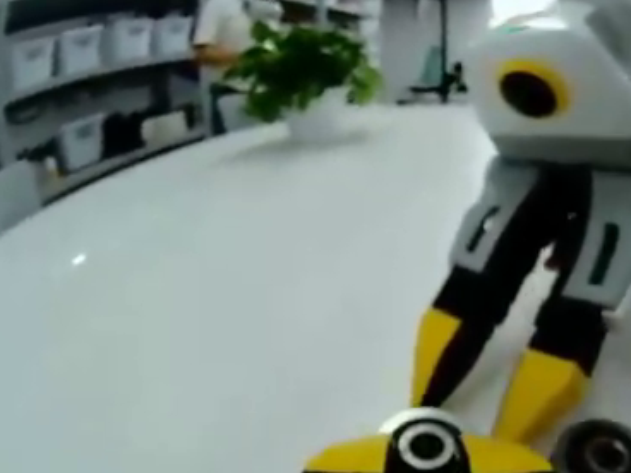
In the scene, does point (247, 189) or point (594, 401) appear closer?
point (594, 401)

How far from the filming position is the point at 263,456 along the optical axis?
0.139 m

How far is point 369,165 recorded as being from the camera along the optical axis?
57.6 centimetres

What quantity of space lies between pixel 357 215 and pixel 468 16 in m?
5.182

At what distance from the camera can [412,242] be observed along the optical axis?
306 mm

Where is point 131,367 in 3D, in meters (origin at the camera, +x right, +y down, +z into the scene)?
(-0.125, 0.078, 0.205)

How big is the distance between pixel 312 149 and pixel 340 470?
717 mm

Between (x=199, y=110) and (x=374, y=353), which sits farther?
(x=199, y=110)

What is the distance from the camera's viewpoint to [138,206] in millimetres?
570

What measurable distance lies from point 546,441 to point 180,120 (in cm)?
272.1

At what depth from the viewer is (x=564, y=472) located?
8.5 centimetres

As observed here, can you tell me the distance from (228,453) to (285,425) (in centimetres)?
3.1

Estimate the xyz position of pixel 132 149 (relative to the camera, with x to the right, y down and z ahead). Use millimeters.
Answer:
(-1210, -558, 2112)

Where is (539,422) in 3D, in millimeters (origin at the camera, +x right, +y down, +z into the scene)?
(72, 63, 94)

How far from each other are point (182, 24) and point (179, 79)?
2.102ft

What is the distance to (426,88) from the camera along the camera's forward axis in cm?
183.9

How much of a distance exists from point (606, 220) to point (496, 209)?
0.055 metres

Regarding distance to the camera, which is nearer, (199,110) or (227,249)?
(227,249)

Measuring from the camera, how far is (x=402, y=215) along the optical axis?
1.195 ft

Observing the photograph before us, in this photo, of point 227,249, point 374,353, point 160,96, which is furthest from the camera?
point 160,96

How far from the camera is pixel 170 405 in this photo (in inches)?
6.83

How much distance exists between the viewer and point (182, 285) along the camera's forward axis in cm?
29.4

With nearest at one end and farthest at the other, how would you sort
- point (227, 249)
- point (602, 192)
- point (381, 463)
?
point (381, 463), point (602, 192), point (227, 249)
